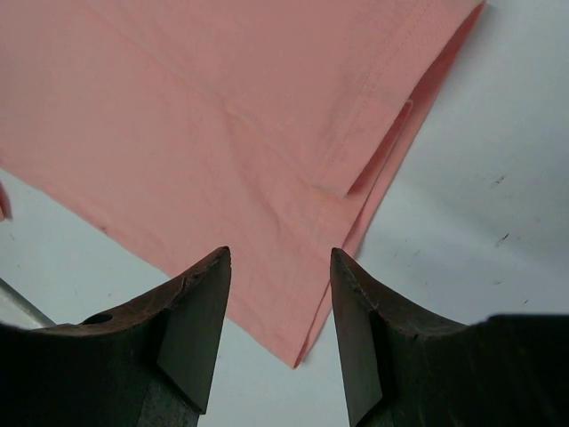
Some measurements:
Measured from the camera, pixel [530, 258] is 8 in away.
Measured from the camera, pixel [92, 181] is 13 in away.
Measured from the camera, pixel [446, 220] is 9 in away.
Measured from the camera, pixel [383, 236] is 9 in away.
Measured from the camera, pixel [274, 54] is 9 in away.
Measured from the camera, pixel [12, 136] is 15 in away.
